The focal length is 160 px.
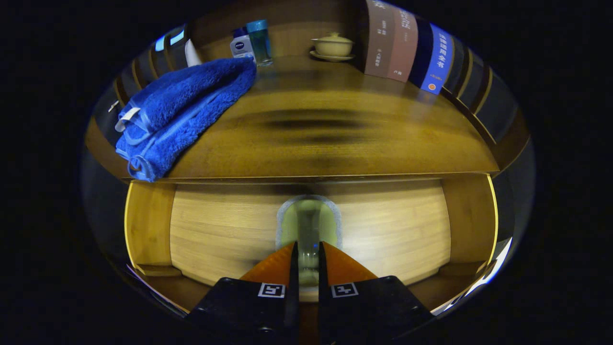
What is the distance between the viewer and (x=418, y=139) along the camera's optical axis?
0.360ft

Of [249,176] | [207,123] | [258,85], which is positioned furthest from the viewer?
[258,85]

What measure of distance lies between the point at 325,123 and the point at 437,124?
13.4cm

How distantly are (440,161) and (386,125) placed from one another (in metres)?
0.060

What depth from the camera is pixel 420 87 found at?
0.521ft

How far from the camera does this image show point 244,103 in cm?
13.9

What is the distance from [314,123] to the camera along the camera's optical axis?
117 mm

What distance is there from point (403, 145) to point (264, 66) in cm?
27.5

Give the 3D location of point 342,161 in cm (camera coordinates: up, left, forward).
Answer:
(1.3, -2.1, 10.0)

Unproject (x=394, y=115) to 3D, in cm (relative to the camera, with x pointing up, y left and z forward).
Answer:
(7.0, -8.2, 12.4)

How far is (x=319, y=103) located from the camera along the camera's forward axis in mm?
132

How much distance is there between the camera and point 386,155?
102 mm

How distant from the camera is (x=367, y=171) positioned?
9.5cm

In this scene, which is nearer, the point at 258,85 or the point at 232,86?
the point at 232,86

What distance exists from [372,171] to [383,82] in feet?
0.587

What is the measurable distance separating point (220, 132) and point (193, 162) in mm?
39

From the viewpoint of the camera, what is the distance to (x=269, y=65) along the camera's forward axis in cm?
20.7

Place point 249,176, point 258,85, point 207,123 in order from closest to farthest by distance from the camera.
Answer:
point 249,176 → point 207,123 → point 258,85

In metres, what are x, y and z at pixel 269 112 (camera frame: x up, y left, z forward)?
(0.069, 0.036, 0.127)

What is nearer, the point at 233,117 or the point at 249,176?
the point at 249,176

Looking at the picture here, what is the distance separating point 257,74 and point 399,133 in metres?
0.226

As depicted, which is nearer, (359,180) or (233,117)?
(359,180)

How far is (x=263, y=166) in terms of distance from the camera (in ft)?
0.325
